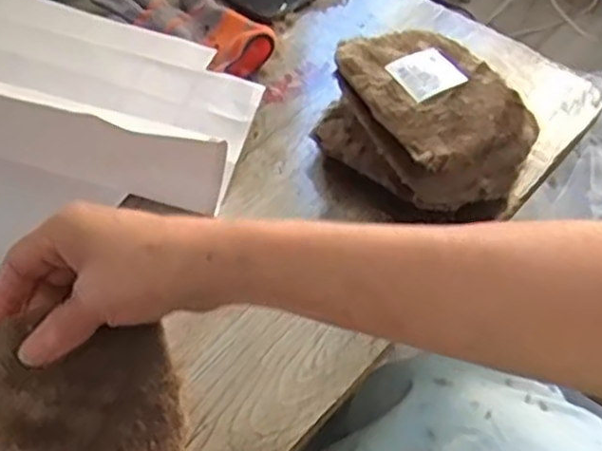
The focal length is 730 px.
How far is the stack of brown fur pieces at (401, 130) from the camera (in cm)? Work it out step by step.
Endpoints: (334, 54), (526, 159)
Real size ~ 15.9 cm
Size in pixels = sqrt((526 - 334)**2 + (159 - 54)**2) = 219 px
Depth = focal length * real size / size in pixels = 730 * 15.9 / 219 = 53.0 cm
